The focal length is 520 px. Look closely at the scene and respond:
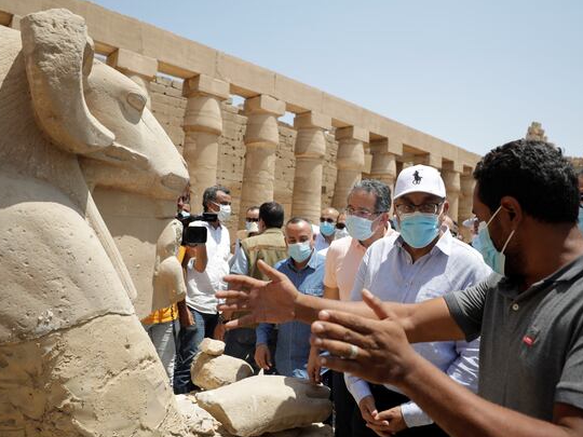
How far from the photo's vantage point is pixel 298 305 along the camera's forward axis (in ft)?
6.65

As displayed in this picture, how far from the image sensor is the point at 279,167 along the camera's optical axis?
49.2 ft

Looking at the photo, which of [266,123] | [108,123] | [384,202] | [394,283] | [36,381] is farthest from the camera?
[266,123]

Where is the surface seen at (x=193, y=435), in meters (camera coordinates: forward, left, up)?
(2.22, 0.43, -0.95)

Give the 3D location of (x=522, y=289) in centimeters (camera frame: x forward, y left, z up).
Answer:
(154, -68, -21)

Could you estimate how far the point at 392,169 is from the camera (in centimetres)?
1261

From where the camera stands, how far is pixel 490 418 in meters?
1.12

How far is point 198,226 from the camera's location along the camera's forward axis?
2991 millimetres

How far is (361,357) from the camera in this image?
47.6 inches

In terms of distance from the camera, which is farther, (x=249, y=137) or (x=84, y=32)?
(x=249, y=137)

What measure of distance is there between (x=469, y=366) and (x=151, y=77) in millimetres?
7109

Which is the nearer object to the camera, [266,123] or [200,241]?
[200,241]

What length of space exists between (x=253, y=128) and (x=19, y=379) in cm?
851

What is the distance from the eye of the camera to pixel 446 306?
187cm

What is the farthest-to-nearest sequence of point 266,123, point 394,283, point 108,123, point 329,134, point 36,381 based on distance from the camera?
point 329,134, point 266,123, point 394,283, point 108,123, point 36,381

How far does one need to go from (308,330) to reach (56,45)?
262 cm

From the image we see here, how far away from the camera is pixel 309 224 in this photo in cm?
409

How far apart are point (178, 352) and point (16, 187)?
11.6 feet

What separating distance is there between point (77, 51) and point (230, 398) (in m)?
1.63

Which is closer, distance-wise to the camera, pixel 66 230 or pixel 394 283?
pixel 66 230

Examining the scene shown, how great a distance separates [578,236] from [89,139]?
1.66 meters

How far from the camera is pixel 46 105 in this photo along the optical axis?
180 centimetres

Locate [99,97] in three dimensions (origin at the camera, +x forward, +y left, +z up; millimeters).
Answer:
(2146, 798, 503)
